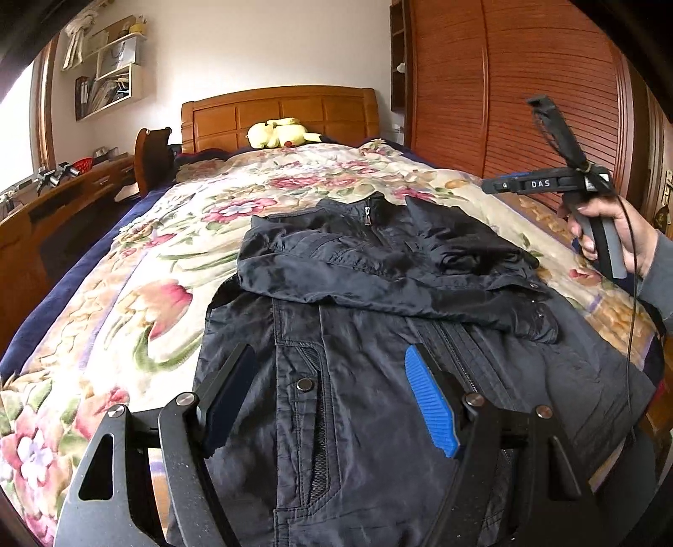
further back: the spot at (510, 133) or the spot at (329, 219): The spot at (510, 133).
camera-to-spot at (342, 145) distance: 138.1 centimetres.
the spot at (282, 407) camera distance: 18.3 centimetres.
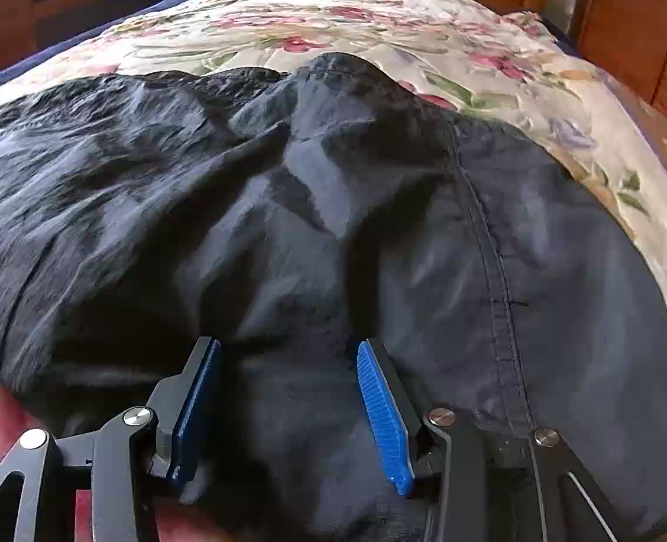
further back: the spot at (294, 128) or the spot at (285, 325): The spot at (294, 128).
camera-to-spot at (290, 12) distance: 72.5 centimetres.
the spot at (253, 480) camera distance: 9.6 centimetres.
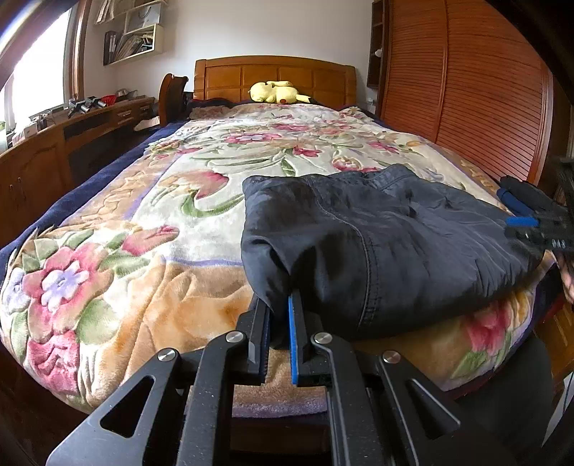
further back: the spot at (455, 127) or the spot at (205, 57): The spot at (205, 57).
camera-to-spot at (236, 98) distance: 147.0 centimetres.
the spot at (174, 114) camera distance: 107.0 centimetres.
